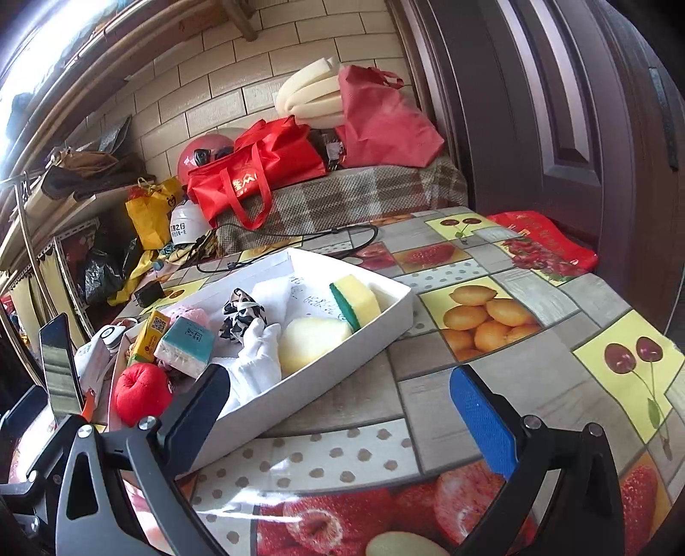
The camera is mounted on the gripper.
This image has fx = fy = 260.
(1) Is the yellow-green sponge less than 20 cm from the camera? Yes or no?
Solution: No.
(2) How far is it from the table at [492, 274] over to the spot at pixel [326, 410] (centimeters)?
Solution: Roughly 25.8 cm.
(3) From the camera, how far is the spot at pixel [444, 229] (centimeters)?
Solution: Roughly 46.4 cm.
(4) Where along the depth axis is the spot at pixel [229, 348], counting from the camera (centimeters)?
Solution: Roughly 27.6 cm.
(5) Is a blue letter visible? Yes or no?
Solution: No.
